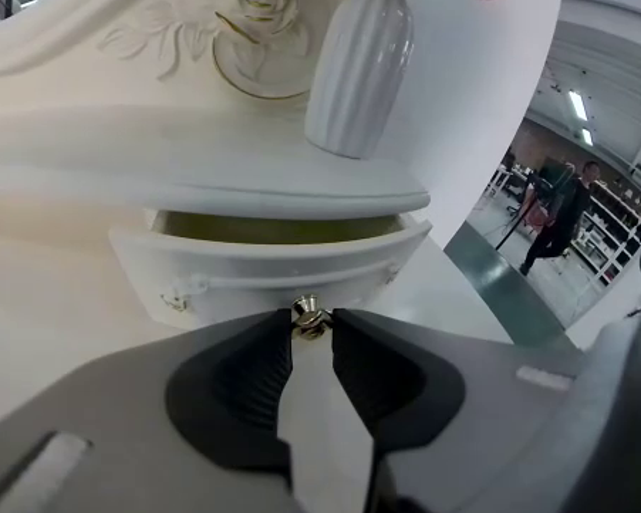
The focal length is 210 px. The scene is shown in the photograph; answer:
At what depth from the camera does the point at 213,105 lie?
0.142 m

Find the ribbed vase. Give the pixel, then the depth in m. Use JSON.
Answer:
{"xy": [356, 64], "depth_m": 0.093}

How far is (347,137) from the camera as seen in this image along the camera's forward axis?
12.5 centimetres

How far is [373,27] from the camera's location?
0.252ft

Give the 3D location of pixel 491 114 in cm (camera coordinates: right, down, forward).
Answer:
(34.4, -25.8, 30.0)

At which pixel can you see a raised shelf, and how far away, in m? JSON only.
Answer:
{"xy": [206, 171], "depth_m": 0.082}

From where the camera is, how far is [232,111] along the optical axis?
0.491 ft

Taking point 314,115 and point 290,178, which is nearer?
point 290,178

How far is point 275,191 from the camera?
0.284 ft

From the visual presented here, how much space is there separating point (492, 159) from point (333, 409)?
606 mm

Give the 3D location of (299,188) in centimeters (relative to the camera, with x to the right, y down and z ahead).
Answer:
(-1.0, -3.1, 9.3)

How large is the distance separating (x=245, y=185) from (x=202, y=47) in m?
0.144

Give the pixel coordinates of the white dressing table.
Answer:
(134, 6)

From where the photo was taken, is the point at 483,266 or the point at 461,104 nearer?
the point at 461,104

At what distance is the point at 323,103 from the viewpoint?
11.5 centimetres

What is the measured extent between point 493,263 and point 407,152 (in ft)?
7.146

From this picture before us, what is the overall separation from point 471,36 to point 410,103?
0.493 ft

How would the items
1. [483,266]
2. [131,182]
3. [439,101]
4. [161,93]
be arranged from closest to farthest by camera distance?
[131,182] < [161,93] < [439,101] < [483,266]

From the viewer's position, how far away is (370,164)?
0.466 feet

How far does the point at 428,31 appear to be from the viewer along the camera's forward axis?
0.518ft
